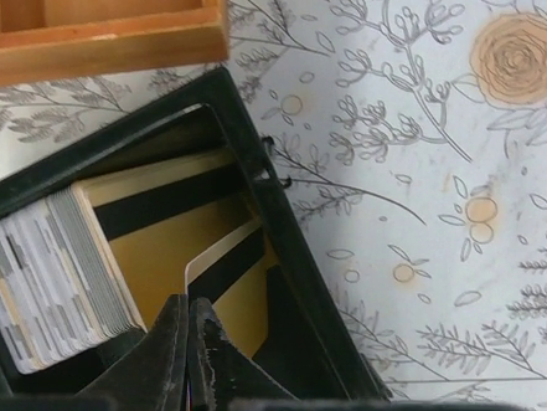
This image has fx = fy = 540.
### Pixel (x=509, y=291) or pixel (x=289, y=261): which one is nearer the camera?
pixel (x=289, y=261)

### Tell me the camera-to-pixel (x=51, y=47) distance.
20.4 centimetres

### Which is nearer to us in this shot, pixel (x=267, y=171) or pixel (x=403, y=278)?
pixel (x=267, y=171)

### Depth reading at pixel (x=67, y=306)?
17.2 centimetres

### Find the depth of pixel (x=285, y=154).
24.8 centimetres

